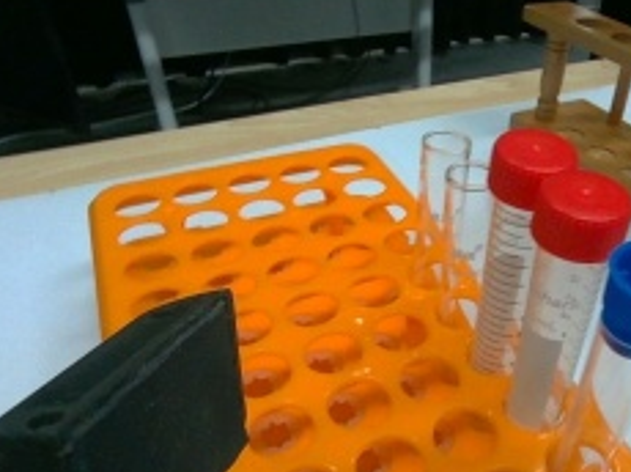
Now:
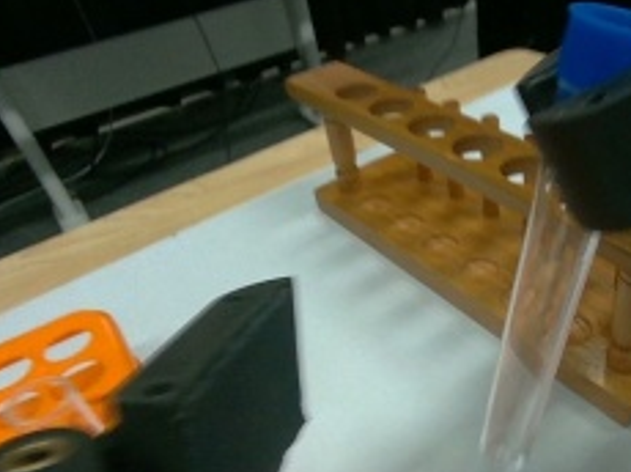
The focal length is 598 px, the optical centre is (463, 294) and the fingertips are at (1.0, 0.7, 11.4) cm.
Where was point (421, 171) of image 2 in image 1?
[609, 117]
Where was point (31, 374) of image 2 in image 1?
[320, 178]
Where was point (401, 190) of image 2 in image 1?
[592, 128]
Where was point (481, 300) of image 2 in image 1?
out of view
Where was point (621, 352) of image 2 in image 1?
out of view
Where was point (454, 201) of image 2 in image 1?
out of view
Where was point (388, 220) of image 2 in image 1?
[583, 148]
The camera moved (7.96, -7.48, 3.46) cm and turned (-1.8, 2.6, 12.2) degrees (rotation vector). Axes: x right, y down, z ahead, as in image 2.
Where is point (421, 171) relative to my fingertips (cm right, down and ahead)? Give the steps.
Same point in image 1: (609, 117)
Lens distortion: small
With the camera's turn undone = (609, 117) rotated by (1.8, -2.6, -12.2) degrees = (540, 74)
Shift in x = 540 - 421 = 119 px
Pixels from centre = 540 - 463 = 77 px
Depth = (focal length * move right - pixels from centre * move ahead) / shift = (598 * 7.96 - 77 * 3.46) / 119 = (4760.08 - 266.42) / 119 = 4493.66 / 119 = 37.8 cm
Right of the camera = (x - centre x) * depth / focal length = (421 - 463) * 37.8 / 598 = -2.7 cm
Down from the camera = (y - centre y) * depth / focal length = (171 - 294) * 37.8 / 598 = -7.8 cm
From the fingertips = (right, down, depth) - fingertips = (-2.7, -7.8, 37.8) - (1.0, 0.7, 11.4) = (-3.7, -8.5, 26.4) cm
Would closing now pinch that exact spot? no
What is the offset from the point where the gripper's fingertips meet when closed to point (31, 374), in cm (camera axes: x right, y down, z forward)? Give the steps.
Same point in image 1: (320, 178)
Lens distortion: small
With the camera's turn undone = (320, 178) rotated by (1.8, -2.6, -12.2) degrees = (266, 193)
Shift in x = 266 - 31 = 235 px
Pixels from centre = 266 - 463 = -197 px
Depth = (focal length * move right - pixels from centre * move ahead) / shift = (598 * 7.96 - (-197) * 3.46) / 235 = (4760.08 - (-681.62)) / 235 = 5441.7 / 235 = 23.2 cm
Right of the camera: about -17.0 cm
Down from the camera: about 3.1 cm
From the fingertips = (right, down, depth) - fingertips = (-17.0, 3.1, 23.2) - (1.0, 0.7, 11.4) = (-18.0, 2.4, 11.8) cm
Would closing now pinch that exact spot? no
